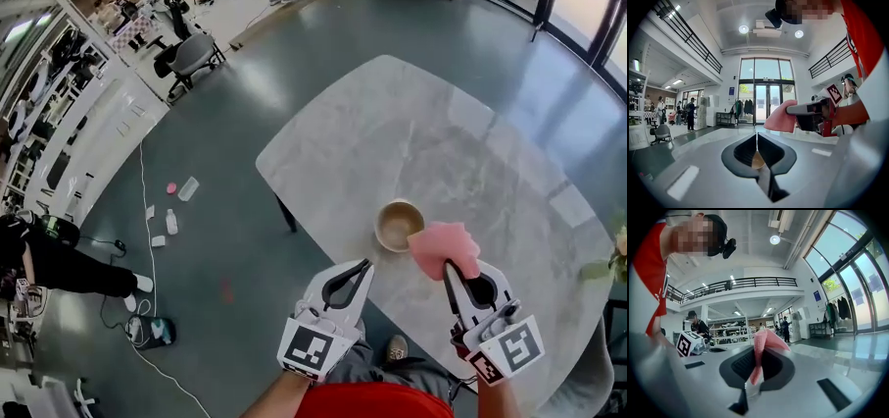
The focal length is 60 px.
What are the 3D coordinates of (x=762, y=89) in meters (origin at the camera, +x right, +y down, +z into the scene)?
(0.287, -0.780, 3.658)

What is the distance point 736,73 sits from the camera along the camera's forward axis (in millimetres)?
3458

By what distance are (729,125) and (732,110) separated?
0.806m

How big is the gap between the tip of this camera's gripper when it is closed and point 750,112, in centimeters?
303.3

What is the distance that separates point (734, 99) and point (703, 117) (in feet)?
6.753

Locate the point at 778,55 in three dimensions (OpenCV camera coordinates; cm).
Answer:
(146.7, -331.8, 354.0)

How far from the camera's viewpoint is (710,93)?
3349 millimetres

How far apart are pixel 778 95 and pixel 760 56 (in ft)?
9.850

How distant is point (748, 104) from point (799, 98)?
3.021 m

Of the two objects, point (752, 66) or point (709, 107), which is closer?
point (709, 107)

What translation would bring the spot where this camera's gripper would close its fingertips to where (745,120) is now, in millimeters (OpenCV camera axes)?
(-707, 996, 3506)

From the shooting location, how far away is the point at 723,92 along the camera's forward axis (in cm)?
333.5

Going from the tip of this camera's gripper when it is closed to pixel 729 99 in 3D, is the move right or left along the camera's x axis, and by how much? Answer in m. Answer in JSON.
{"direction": "left", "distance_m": 1.548}

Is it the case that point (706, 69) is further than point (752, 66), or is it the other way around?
point (752, 66)

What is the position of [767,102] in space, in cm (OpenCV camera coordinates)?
(59.1, -3.9, 358.6)

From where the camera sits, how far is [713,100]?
2.934 m

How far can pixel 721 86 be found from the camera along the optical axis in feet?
11.078

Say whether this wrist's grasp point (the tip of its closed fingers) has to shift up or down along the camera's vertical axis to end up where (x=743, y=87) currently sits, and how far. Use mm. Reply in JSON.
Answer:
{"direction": "up", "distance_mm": 967}

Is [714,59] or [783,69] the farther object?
[783,69]

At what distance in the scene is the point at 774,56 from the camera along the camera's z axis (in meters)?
3.630

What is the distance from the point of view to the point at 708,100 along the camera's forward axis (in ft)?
9.631

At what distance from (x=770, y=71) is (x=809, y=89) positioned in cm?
284.3

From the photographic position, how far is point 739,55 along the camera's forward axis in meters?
3.603

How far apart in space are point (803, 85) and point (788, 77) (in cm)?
110.7

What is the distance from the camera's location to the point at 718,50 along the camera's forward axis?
2.903m
